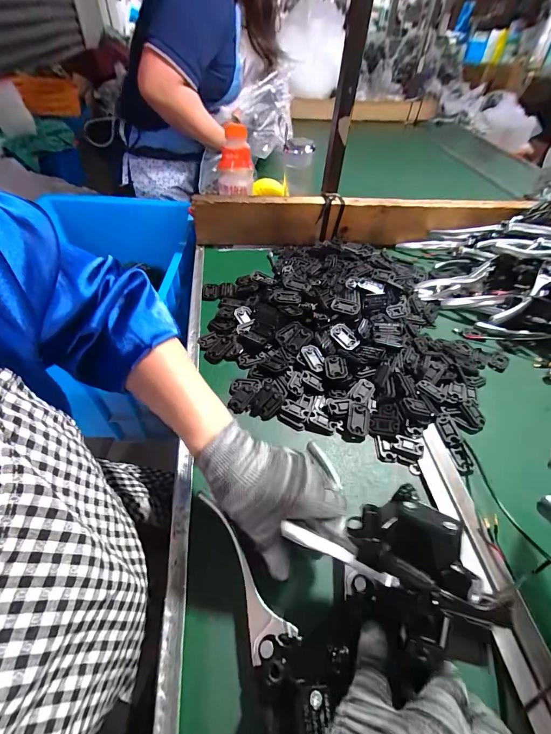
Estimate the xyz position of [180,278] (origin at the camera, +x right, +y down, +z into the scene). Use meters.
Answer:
(-0.190, -0.179, 0.675)

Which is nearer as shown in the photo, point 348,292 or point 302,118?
point 348,292

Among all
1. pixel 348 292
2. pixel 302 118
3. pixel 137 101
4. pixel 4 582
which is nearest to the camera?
pixel 4 582

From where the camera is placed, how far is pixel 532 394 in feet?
1.522

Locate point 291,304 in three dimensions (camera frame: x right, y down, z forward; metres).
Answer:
(0.024, -0.094, 0.507)

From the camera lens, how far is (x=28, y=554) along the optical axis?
162mm

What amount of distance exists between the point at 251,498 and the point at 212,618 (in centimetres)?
10.8

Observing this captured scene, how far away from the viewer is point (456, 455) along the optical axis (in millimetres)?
384

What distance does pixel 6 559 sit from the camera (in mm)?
152

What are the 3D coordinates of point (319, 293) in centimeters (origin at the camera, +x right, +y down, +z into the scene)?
(7.0, -11.6, 52.8)

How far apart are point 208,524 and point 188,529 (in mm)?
19

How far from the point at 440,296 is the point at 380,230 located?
0.203 m

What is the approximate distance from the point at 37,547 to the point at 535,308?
2.120ft

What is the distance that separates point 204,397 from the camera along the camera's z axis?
30.2 centimetres

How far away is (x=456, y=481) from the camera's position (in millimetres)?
366

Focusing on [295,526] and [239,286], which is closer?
[295,526]

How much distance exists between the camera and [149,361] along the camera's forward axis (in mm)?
294

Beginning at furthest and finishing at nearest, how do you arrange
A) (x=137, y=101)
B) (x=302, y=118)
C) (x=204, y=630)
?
(x=302, y=118) > (x=137, y=101) > (x=204, y=630)

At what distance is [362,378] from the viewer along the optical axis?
439mm

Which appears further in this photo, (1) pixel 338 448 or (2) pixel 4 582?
(1) pixel 338 448

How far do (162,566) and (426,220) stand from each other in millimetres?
746

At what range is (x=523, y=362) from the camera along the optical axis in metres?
0.502

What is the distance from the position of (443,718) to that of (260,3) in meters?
1.302
